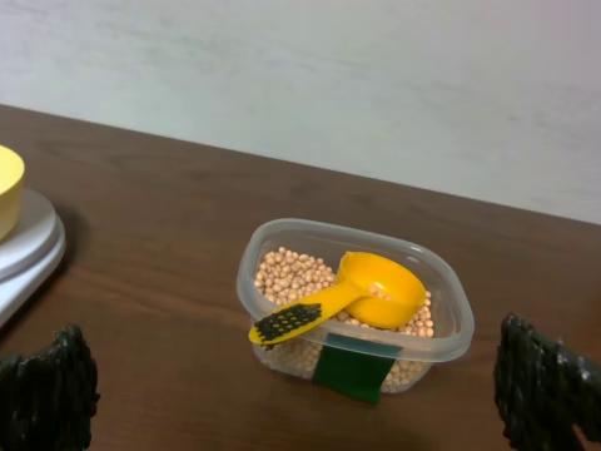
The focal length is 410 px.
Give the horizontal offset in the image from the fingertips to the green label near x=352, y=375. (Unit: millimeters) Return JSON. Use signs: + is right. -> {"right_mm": 43}
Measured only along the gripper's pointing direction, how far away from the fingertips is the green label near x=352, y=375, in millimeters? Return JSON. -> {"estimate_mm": 132}
